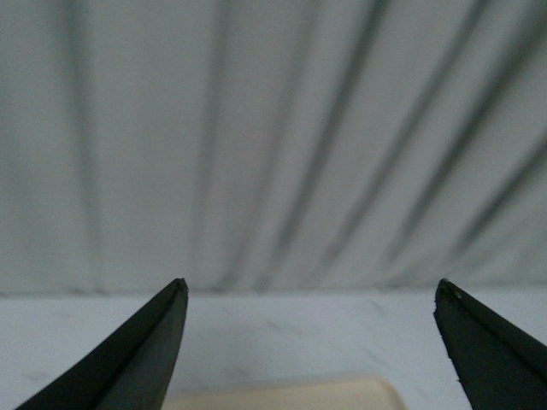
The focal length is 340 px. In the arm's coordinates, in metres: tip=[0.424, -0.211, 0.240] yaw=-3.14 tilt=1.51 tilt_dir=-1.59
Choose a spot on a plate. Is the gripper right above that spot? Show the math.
Plate: at (342, 395)
Where the gripper would land: below the image
Error right in the image ≈ 0.162 m
Error up in the image ≈ 0.141 m
Image right, in the arm's axes = (cos(yaw), sin(yaw)) = (cos(-3.14), sin(-3.14)) = (-1.000, -0.002)
Image up, in the arm's axes = (-sin(yaw), cos(yaw)) = (0.002, -1.000)
Move = error right * image right + error up * image up = 0.162 * (-1.000, -0.002) + 0.141 * (0.002, -1.000) = (-0.162, -0.141) m
Goal = tip + move = (0.424, -0.211) + (-0.162, -0.141) = (0.262, -0.352) m
Distance to move = sqrt((-0.162)^2 + (-0.141)^2) = 0.215 m
Lined up (within 0.02 m)? 0.215 >= 0.02, so no
